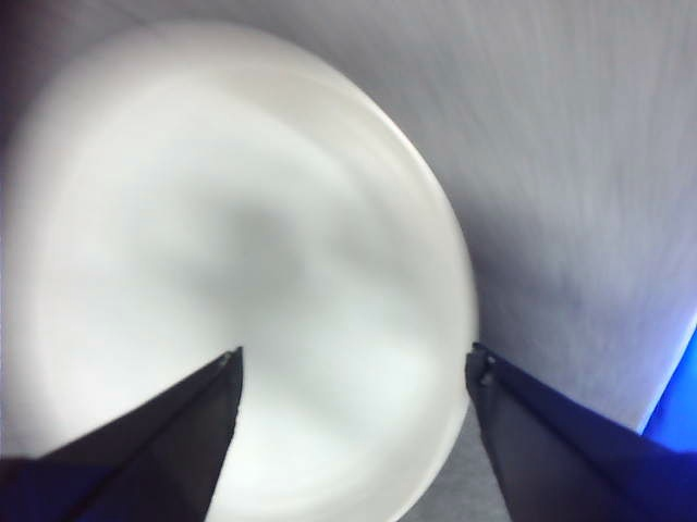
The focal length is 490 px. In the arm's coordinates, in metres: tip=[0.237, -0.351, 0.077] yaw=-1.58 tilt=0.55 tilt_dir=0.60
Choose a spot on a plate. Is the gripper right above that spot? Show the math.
Plate: at (214, 196)
Going straight down, the gripper lands at: (412, 342)
Gap right in the image ≈ -0.083 m
Gap up in the image ≈ 0.061 m
Image right, in the arm's axes = (cos(yaw), sin(yaw)) = (cos(-1.58), sin(-1.58)) = (-0.009, -1.000)
Image up, in the arm's axes = (-sin(yaw), cos(yaw)) = (1.000, -0.009)
Move = gap right × image right + gap up × image up = -0.083 × (-0.009, -1.000) + 0.061 × (1.000, -0.009) = (0.062, 0.082) m
Goal = tip + move = (0.237, -0.351) + (0.062, 0.082) = (0.299, -0.269) m
Distance to move = √(0.062² + 0.082²) = 0.103 m
Lined up (within 0.02 m)? 0.103 ≥ 0.02, so no
